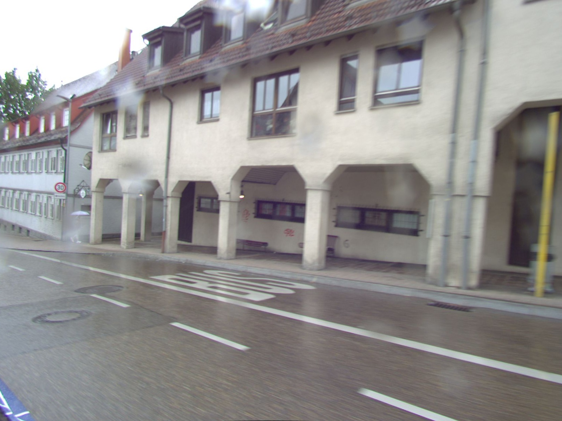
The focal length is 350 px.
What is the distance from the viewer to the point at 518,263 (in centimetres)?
929

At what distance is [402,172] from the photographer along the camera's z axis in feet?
36.9

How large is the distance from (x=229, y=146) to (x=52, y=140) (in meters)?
16.3

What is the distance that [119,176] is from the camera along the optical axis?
16557mm

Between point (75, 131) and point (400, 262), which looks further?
point (75, 131)

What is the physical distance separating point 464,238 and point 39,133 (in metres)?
29.0

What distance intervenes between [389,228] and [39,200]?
79.8 feet

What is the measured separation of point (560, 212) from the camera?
8.85 m

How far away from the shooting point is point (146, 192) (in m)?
20.7

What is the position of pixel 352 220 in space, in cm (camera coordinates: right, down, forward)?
(252, 34, 1254)

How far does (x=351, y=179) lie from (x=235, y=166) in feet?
13.4

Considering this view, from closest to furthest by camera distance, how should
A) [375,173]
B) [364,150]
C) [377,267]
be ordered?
[364,150], [377,267], [375,173]

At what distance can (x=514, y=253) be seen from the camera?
369 inches

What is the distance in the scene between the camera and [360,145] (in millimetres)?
8906

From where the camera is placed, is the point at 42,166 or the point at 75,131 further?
the point at 42,166

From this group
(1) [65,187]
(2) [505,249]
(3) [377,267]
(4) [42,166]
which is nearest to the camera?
(2) [505,249]

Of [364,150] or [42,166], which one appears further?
[42,166]

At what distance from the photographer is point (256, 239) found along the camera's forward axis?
49.5 feet

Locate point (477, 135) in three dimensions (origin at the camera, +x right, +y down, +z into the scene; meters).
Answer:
(3.99, -1.49, 7.26)

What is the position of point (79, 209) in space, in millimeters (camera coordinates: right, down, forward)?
(-12311, -46, 21060)

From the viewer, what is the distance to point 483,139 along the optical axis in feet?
23.7

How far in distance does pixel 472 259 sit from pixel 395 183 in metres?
4.48

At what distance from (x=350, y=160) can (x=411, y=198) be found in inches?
124
